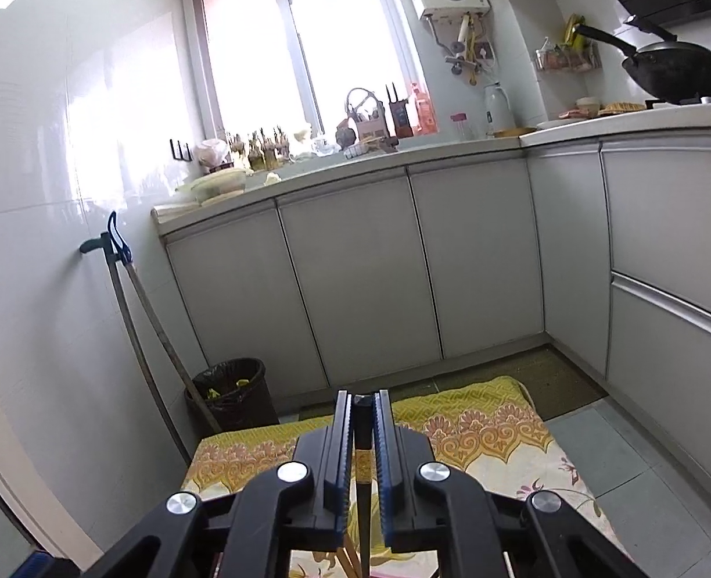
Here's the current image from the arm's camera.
1. distance from camera to pixel column 381, row 353? I need it in cm. A rough figure will do.
118
2. distance from camera to pixel column 293, row 282? I need it in cm. A rough figure will do.
111
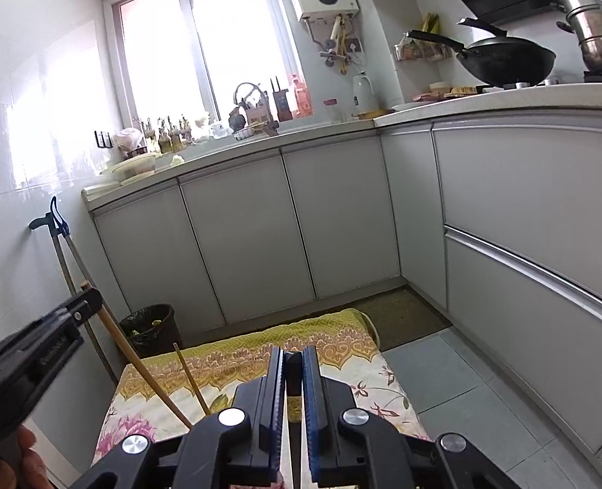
3. distance from camera to pixel column 143, row 41? I need it in cm. A rough figure will do.
151
4. distance from camera to pixel column 454, row 68? I need it in cm. A rough figure will do.
125
